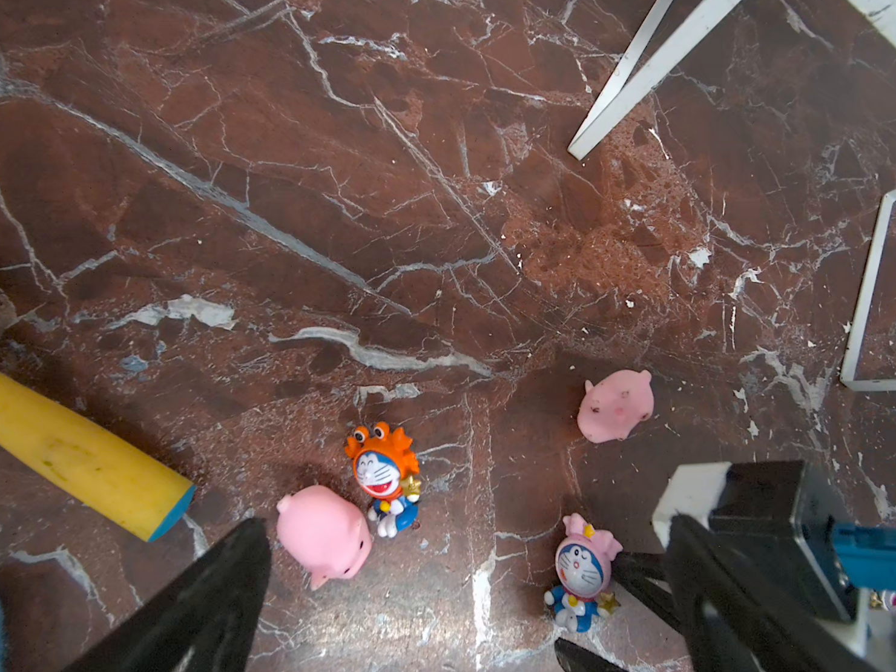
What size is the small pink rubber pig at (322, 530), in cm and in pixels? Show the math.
Physical size ~ 4.6 cm
Edges: (297, 492), (353, 576)
Size in pixels = sqrt((353 - 297)**2 + (576 - 492)**2) = 101 px
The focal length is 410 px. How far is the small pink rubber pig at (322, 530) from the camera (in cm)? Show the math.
Depth = focal length * physical size / size in pixels = 410 * 4.6 / 101 = 18.7 cm
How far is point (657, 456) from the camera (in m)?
0.272
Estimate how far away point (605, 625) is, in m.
0.240
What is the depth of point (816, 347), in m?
0.332
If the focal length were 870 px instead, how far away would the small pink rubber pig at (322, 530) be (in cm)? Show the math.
Depth = focal length * physical size / size in pixels = 870 * 4.6 / 101 = 39.6 cm
